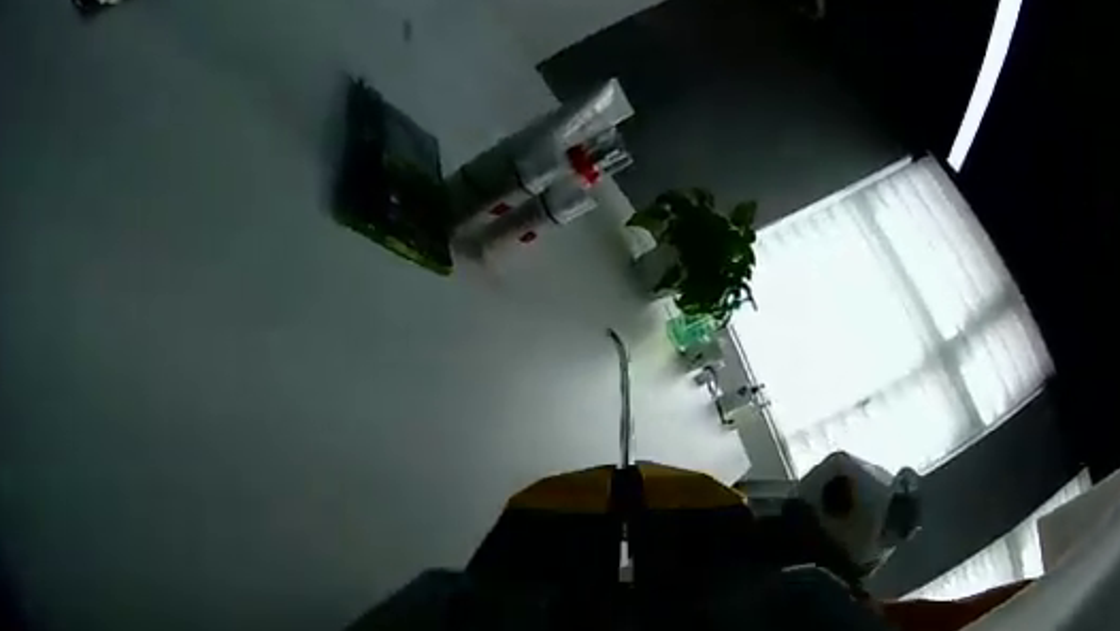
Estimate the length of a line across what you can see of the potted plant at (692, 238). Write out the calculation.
Real span ≈ 37.2 cm
Endpoints: (692, 190), (692, 316)
Apparent span = 316 − 190 = 126 px
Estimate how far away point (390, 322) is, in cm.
25.0
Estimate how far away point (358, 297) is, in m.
0.232
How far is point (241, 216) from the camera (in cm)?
16.4
